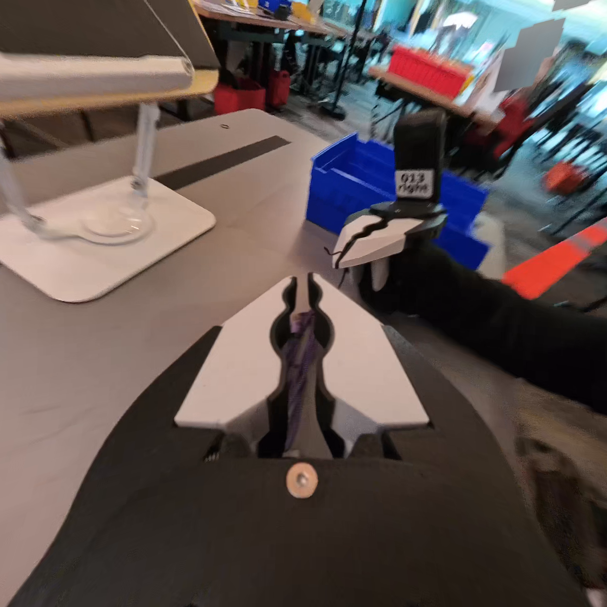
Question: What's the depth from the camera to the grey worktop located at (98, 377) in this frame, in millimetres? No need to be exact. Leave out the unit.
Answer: 229

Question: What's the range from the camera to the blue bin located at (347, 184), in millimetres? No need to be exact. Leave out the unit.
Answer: 378

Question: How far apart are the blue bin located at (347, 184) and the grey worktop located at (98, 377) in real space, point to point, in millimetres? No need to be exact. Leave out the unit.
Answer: 379

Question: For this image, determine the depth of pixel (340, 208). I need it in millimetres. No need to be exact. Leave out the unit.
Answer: 412

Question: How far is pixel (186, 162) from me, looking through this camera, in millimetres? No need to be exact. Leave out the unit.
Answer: 481

